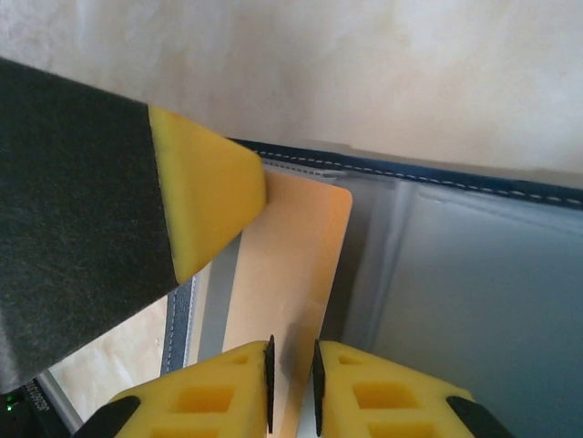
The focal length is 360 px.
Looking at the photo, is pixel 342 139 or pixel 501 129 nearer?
pixel 501 129

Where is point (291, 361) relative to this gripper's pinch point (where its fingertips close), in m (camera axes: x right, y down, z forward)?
(-0.001, 0.008, 0.018)

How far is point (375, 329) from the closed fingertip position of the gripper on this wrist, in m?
0.024

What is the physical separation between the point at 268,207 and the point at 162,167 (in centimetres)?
4.9

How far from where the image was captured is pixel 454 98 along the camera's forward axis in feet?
0.282

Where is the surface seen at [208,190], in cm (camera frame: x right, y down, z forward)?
(-1.8, -0.7, 7.9)

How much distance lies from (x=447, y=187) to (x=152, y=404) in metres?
0.078

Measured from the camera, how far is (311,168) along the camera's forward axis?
0.365ft

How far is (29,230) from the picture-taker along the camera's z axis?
0.058 m

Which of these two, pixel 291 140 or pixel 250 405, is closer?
pixel 250 405

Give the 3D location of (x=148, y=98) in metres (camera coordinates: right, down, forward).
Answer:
(-0.067, -0.058, 0.167)

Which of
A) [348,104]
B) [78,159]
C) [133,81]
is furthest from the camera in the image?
[133,81]

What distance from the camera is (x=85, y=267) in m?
0.063

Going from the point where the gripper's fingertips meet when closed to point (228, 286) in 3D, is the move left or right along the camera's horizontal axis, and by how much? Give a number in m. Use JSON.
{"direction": "left", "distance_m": 0.024}

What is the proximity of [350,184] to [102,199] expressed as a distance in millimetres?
65

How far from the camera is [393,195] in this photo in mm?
96

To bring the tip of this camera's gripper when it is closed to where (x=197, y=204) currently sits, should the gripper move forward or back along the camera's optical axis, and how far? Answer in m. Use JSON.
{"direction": "back", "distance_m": 0.017}

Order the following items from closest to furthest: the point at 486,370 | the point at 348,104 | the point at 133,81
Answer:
the point at 486,370 → the point at 348,104 → the point at 133,81

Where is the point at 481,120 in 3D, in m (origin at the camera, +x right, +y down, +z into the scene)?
(0.044, -0.024, 0.082)

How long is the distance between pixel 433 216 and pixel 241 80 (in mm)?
83

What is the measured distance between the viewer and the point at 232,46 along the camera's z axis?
0.132m

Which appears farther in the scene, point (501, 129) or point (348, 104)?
point (348, 104)

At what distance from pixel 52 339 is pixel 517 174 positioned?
9.8cm

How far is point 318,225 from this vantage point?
102mm

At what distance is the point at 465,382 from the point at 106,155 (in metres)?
0.093

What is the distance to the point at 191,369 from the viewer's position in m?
0.074

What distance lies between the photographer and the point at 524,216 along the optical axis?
3.05 inches
